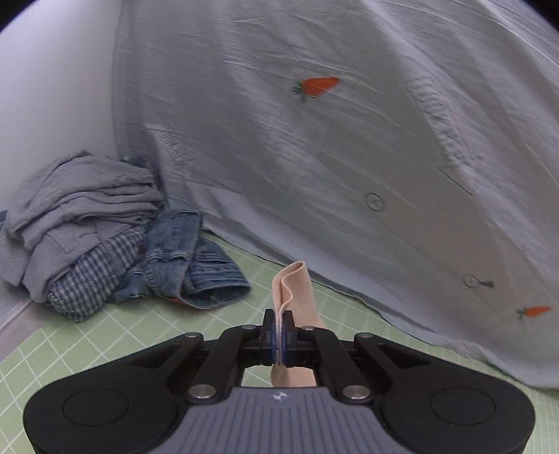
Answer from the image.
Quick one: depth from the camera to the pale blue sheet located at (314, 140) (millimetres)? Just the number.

345

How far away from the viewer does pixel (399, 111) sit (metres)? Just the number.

0.254

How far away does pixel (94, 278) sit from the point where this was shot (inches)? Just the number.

10.6

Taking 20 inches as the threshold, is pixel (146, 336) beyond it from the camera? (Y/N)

N

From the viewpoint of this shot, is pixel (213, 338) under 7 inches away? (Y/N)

N

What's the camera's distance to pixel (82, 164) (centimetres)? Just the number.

33.7

